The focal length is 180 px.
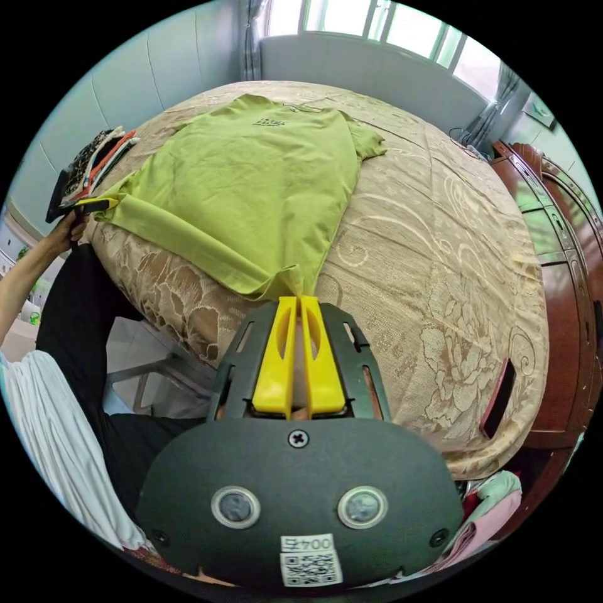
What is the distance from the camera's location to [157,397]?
0.651m

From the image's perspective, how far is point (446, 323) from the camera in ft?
0.808

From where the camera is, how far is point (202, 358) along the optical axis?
235 mm

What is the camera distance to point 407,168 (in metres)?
0.370

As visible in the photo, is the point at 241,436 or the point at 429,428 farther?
the point at 429,428

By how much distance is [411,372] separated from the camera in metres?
0.220

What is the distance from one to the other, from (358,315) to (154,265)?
338 mm

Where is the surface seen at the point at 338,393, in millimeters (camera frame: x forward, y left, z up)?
(64, -14, -35)

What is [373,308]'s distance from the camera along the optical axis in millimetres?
241

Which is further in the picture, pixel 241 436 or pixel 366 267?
pixel 366 267

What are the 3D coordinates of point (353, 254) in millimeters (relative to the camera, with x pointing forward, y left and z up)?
(267, -80, 83)

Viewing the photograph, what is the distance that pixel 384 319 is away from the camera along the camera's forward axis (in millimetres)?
238

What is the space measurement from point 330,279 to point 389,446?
0.737 feet

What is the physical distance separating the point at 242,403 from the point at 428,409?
11.58 inches

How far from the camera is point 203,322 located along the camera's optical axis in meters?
0.223

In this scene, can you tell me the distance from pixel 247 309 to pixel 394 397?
23.9cm

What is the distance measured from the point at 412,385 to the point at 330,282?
0.198m

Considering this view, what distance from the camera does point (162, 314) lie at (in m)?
0.228

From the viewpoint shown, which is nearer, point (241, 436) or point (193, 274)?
point (241, 436)

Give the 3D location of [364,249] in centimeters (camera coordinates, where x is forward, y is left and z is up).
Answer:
(27.3, -10.0, 9.4)

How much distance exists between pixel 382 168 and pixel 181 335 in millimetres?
583
